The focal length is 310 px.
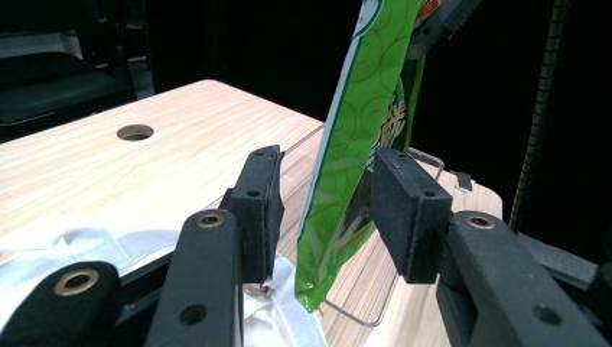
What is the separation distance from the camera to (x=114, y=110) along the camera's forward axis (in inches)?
19.80

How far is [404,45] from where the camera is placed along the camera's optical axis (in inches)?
4.01

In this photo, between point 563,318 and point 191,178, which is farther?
point 191,178

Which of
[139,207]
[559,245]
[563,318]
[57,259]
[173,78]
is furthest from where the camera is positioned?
[173,78]

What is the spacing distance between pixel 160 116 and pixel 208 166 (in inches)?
6.34

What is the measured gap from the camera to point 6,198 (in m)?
0.325

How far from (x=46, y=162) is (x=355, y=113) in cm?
43.0

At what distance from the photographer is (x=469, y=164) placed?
3.436ft

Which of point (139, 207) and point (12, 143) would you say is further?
point (12, 143)

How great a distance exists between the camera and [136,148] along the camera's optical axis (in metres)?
0.434

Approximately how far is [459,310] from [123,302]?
0.071 m

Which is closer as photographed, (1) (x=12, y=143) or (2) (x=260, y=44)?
(1) (x=12, y=143)

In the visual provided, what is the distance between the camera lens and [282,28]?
3.909ft

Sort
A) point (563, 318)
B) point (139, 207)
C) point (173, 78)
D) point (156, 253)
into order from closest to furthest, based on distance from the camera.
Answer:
1. point (563, 318)
2. point (156, 253)
3. point (139, 207)
4. point (173, 78)

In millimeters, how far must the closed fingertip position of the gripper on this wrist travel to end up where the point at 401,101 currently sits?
80

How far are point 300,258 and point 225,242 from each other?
2.65 inches

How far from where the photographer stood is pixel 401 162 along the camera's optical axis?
101 mm

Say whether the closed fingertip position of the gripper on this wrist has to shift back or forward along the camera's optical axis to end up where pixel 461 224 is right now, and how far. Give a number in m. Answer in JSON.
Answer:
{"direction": "back", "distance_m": 0.039}

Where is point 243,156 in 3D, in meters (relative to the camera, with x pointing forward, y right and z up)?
(0.459, -0.092, 0.024)

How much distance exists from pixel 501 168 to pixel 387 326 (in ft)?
3.025

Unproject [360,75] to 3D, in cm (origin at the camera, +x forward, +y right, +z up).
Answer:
(10.6, 1.8, 3.3)

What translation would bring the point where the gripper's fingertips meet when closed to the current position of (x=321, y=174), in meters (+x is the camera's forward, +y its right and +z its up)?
(0.006, -0.004, 0.002)

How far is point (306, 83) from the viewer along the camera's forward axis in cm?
123.5

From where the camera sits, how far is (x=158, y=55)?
4.528ft

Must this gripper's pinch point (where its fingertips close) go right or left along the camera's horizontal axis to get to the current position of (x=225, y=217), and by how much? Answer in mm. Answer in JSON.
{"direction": "left", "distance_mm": 29}

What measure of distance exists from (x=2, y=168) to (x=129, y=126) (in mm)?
156

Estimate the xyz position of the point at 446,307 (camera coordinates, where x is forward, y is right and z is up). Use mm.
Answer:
(72, 33, -31)
